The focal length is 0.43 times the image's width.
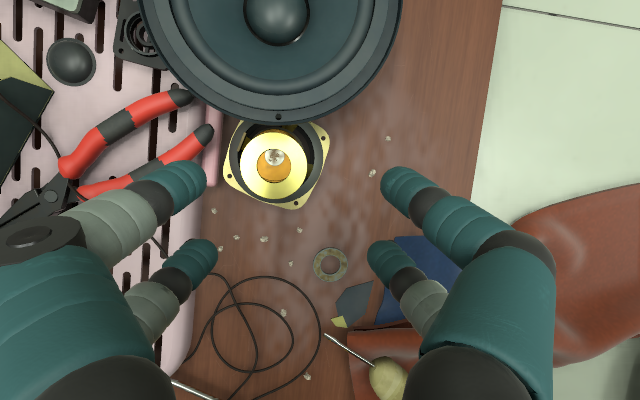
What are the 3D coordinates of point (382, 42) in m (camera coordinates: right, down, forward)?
(0.039, -0.098, 0.179)

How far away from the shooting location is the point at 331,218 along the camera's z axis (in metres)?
0.25

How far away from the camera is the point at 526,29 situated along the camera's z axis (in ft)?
0.88

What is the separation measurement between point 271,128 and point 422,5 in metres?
0.16

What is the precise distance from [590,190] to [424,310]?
1.007 feet

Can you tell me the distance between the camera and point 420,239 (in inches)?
10.32

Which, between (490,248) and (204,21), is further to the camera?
(204,21)

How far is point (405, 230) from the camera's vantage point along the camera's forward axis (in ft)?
0.86

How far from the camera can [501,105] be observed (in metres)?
0.27

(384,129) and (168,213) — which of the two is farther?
(384,129)

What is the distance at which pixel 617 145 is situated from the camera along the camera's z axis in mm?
288

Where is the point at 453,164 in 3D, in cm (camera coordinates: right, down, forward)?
(12.0, -3.2, 25.9)

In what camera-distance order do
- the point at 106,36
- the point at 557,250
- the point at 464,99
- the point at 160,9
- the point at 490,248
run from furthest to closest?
the point at 557,250, the point at 464,99, the point at 106,36, the point at 160,9, the point at 490,248

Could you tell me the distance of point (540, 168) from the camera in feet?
0.93

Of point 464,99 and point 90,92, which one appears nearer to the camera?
point 90,92

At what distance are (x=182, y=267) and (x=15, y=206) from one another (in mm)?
188

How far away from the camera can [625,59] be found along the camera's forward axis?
0.28 metres

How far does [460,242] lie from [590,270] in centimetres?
32.9

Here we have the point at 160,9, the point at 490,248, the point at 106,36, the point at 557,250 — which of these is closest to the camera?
the point at 490,248

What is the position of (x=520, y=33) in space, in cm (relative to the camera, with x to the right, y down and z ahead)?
(18.6, -15.4, 26.7)

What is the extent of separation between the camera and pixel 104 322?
0.151 ft

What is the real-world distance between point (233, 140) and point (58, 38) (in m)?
0.15

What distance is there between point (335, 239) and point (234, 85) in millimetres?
149
